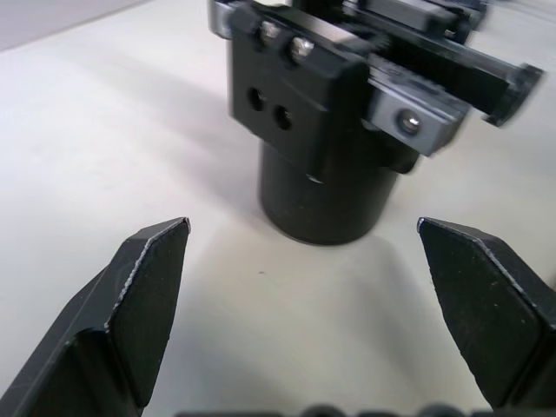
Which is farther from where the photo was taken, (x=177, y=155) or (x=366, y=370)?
(x=177, y=155)

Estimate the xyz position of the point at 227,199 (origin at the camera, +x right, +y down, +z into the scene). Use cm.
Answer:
(-2.0, -0.3, 13.1)

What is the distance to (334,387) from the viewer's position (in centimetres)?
8.8

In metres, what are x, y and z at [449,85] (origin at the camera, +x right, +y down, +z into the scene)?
(0.039, -0.028, 0.077)

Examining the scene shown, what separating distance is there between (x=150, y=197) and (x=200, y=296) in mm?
47

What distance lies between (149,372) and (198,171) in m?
0.085

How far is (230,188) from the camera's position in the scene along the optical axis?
135mm

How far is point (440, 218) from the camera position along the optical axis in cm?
12.9

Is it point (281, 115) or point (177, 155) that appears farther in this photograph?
point (177, 155)

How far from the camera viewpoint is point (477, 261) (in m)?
0.073

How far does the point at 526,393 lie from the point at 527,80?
6.0 cm

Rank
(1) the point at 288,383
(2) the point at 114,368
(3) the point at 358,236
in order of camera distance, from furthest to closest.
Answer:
(3) the point at 358,236 > (1) the point at 288,383 > (2) the point at 114,368

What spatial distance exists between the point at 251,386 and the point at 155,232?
0.152 feet

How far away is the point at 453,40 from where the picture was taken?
8.2cm

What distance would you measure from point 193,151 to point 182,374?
9.2cm

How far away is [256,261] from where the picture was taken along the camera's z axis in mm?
114

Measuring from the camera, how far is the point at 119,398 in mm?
63

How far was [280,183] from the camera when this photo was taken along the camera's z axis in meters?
0.105

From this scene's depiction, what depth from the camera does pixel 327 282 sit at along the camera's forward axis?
0.360 ft

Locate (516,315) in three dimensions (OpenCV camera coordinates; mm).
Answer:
(43, 20, 62)

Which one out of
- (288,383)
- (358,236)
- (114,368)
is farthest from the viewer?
(358,236)

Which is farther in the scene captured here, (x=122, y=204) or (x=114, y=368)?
(x=122, y=204)

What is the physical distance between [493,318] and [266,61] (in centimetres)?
7.1
